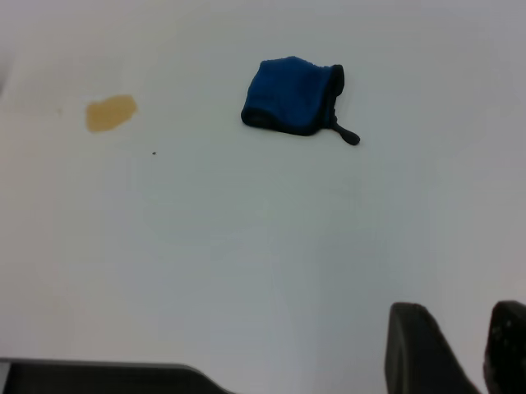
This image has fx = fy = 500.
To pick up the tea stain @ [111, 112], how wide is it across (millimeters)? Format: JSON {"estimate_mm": 67}
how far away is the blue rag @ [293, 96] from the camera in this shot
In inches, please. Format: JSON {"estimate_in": 24.6}
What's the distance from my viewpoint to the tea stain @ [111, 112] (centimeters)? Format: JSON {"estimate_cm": 64.4}
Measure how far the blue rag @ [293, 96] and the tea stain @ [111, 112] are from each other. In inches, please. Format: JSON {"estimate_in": 9.2}
